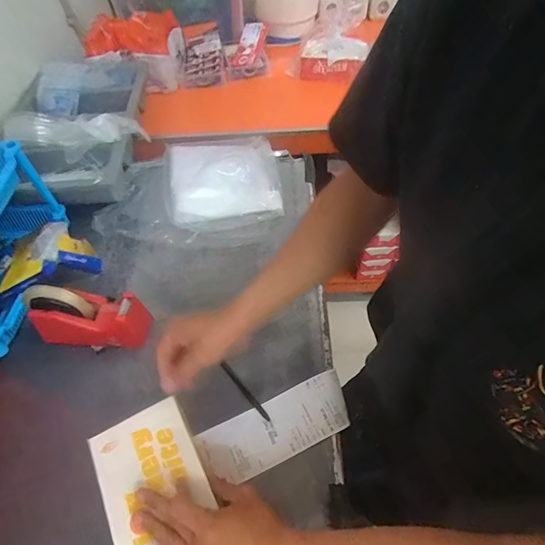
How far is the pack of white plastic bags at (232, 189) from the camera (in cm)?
80.7
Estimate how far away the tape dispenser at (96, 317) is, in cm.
57.0
